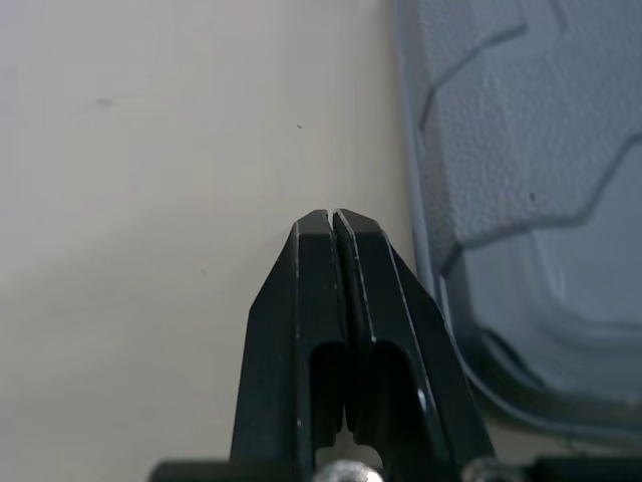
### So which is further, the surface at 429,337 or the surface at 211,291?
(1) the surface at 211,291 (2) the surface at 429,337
1

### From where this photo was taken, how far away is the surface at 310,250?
3 in

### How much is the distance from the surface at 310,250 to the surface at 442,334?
1 in

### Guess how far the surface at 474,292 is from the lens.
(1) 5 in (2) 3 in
2

